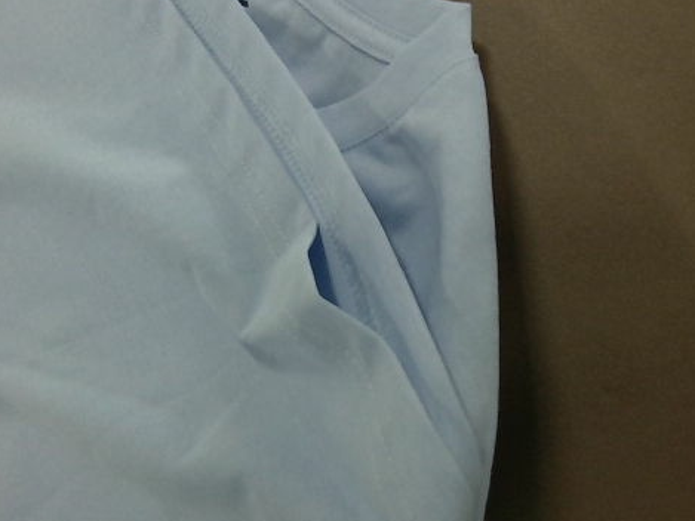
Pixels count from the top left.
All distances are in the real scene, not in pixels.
The straight-line distance between the point at <414, 481> and the point at <20, 505> is 169 millimeters.
The distance between the lens and the point at <414, 481> is 178 millimeters.
From the camera's viewpoint, the farther of the point at <550, 413> and the point at <20, 505> is the point at <20, 505>.
